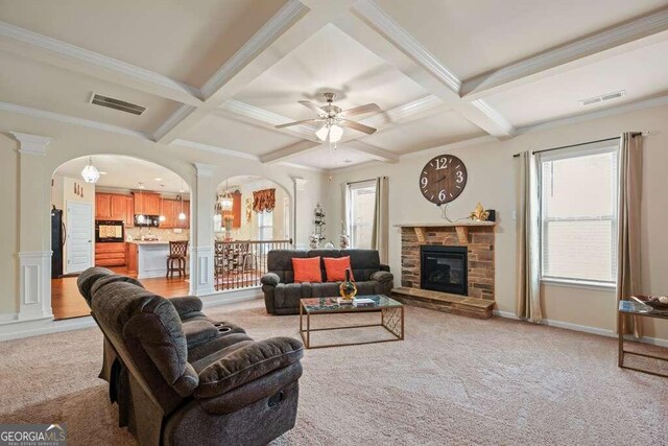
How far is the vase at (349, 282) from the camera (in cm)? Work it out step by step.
Endpoints: (345, 269), (351, 299)
Real size: about 38.9 cm
Size in pixels = sqrt((351 - 345)^2 + (299 - 269)^2) = 31 px
Focal length: about 310 px
Depth = focal length * real size / size in pixels = 310 * 38.9 / 31 = 389.0 cm
